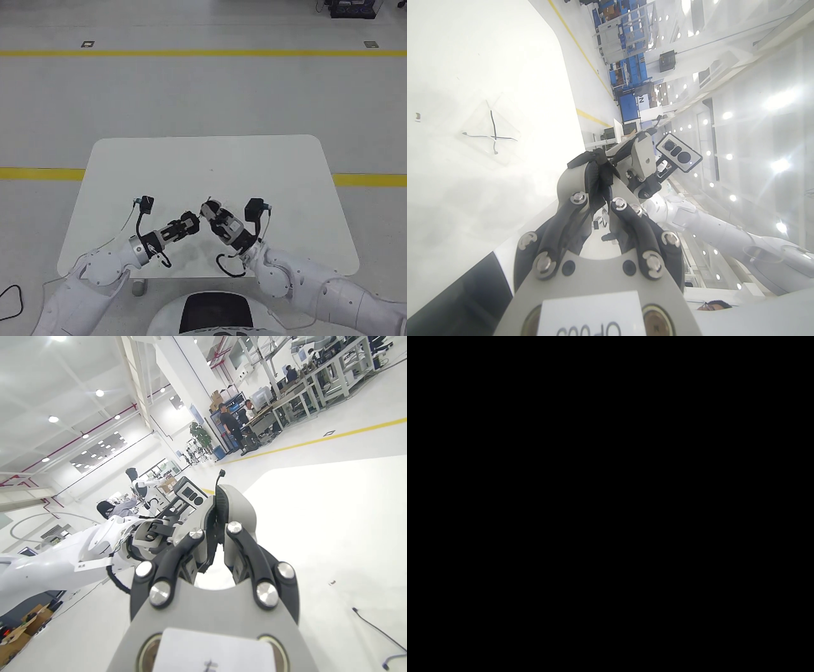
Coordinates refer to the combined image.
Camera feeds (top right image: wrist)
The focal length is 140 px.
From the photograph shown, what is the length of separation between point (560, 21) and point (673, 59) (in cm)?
408.1

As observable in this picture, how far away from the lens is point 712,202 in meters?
5.472

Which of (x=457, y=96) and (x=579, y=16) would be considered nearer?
(x=457, y=96)

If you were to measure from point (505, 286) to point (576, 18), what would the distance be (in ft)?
13.687

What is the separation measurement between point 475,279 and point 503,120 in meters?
0.560

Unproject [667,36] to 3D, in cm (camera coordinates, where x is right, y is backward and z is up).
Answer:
(224.9, -488.5, 448.5)

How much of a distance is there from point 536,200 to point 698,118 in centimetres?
704.7

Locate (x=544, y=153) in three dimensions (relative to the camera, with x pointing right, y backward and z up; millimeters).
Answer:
(-164, -397, 39)

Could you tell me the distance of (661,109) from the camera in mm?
6161

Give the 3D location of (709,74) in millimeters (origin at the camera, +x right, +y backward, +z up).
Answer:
(3616, -4823, 3140)

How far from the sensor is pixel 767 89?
3.673 m

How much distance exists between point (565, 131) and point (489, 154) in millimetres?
300

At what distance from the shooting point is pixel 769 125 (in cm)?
366.5

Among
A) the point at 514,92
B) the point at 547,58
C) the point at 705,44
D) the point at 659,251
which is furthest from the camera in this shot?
the point at 705,44

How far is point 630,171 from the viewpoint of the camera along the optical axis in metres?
0.161

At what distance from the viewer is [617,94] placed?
5.822m

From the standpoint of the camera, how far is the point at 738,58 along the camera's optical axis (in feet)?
13.131

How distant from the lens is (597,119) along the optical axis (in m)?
3.222

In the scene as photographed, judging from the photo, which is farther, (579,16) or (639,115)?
(639,115)

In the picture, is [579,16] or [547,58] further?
[579,16]

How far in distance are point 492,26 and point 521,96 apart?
0.135 metres

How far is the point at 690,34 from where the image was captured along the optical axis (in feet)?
15.522

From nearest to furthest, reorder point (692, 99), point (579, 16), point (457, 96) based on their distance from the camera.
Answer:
point (457, 96), point (579, 16), point (692, 99)
